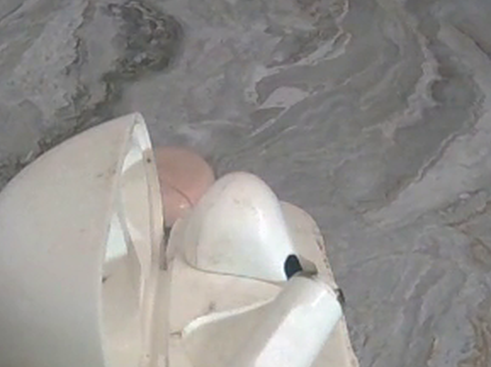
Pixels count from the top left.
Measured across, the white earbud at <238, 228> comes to 1.2 cm.
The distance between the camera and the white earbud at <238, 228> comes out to 7.9 cm.
